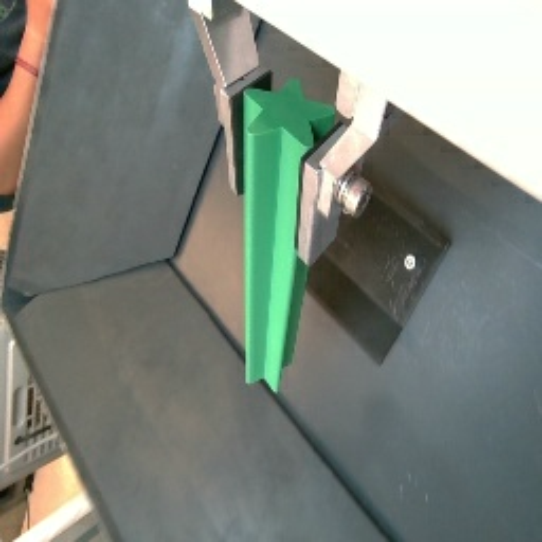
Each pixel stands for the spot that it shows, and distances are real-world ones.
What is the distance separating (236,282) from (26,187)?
0.291m

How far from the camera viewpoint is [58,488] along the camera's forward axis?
6.674 ft

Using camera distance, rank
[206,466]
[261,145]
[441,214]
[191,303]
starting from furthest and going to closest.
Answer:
[191,303] → [206,466] → [441,214] → [261,145]

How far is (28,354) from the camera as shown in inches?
17.35

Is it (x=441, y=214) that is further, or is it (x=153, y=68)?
(x=153, y=68)

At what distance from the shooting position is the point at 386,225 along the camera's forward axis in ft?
1.092

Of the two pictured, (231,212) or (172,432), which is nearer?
(172,432)

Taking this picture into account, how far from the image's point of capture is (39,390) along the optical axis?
419mm

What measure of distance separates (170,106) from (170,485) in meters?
0.343

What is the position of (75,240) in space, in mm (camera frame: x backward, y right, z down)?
(-463, -268, -32)

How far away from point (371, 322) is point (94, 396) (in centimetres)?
34.4

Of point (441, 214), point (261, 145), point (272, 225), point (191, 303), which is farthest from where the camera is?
point (191, 303)

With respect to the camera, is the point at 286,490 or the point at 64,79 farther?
the point at 64,79

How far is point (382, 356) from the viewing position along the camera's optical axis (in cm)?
31.5

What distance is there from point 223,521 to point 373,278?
25.4cm

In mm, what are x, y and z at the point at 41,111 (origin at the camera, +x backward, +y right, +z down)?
(-403, -275, -148)

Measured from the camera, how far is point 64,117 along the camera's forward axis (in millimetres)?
409

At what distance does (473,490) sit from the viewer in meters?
0.310

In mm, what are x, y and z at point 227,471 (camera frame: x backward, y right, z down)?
(-376, -43, 172)

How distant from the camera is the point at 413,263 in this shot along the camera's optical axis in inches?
12.47

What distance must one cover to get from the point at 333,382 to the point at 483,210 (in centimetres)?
19.9

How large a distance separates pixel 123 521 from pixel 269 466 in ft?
0.543

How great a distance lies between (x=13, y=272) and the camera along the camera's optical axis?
18.25 inches
